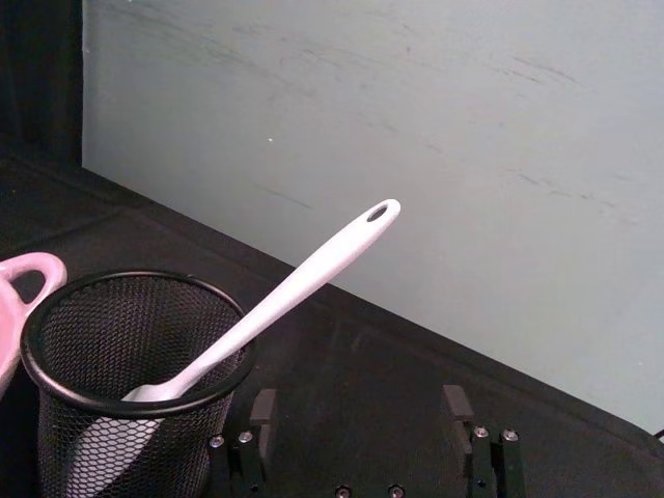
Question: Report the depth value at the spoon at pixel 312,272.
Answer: About 17.9 cm.

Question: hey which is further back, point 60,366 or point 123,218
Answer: Point 123,218.

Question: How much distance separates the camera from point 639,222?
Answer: About 60.3 cm.

